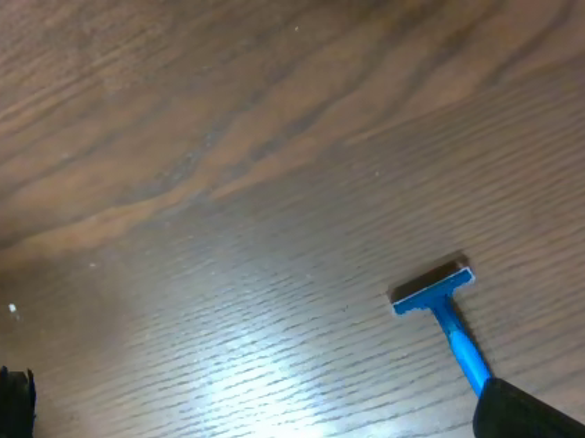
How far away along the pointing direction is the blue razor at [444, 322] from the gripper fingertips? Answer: about 114 mm
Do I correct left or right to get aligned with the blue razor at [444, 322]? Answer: right
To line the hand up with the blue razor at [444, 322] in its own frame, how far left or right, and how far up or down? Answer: 94 mm right / 54 mm down
